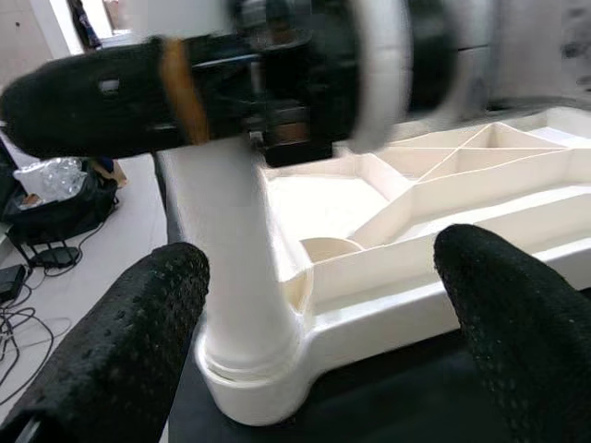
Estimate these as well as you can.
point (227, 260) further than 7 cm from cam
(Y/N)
Y
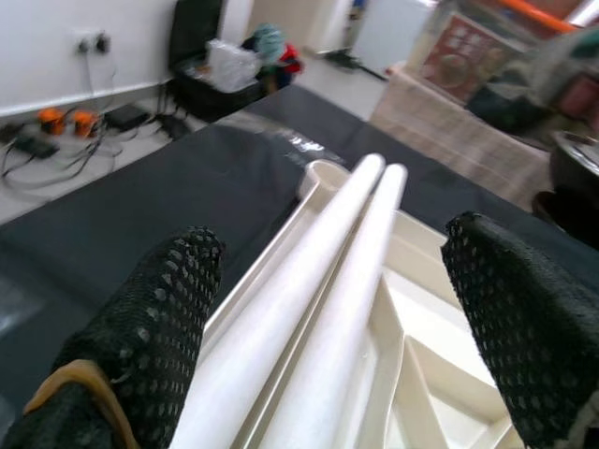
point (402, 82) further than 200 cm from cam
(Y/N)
N
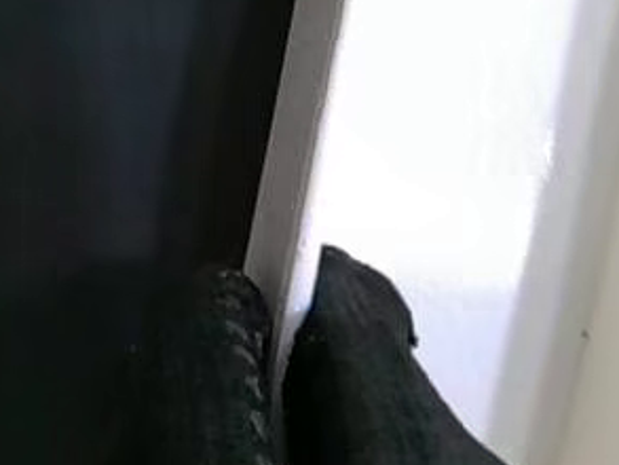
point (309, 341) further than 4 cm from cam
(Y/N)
Y
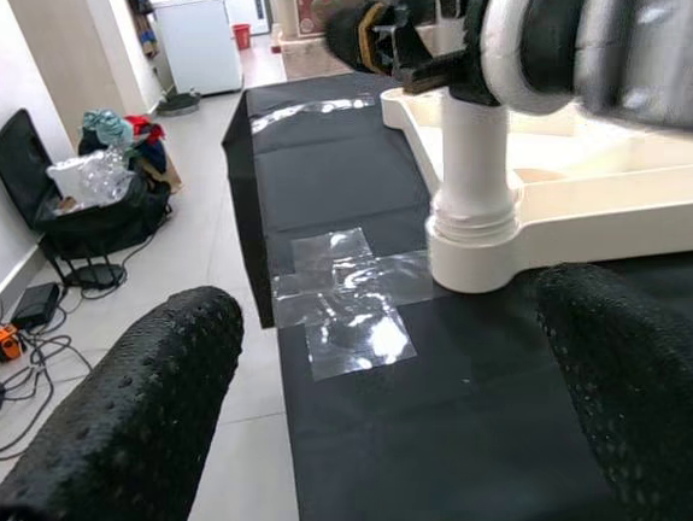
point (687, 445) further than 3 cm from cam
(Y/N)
Y
